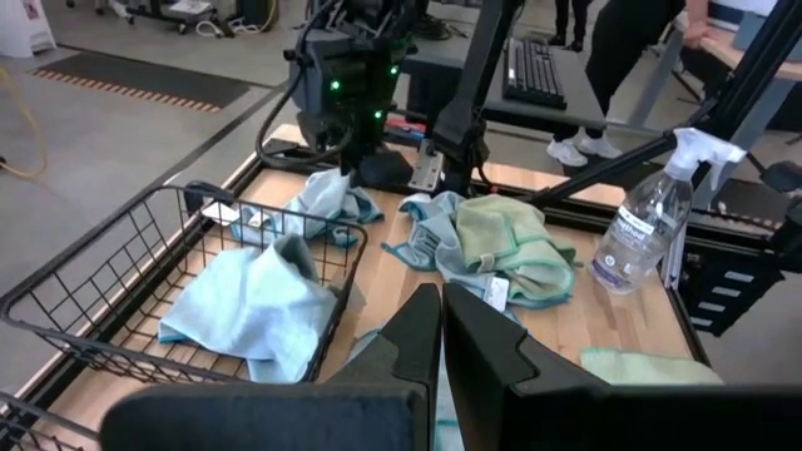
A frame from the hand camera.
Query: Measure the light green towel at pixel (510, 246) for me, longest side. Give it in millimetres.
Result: 204 mm.
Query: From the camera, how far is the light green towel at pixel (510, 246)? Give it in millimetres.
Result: 606 mm.
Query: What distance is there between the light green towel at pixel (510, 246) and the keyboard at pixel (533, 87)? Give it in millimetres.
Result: 585 mm.
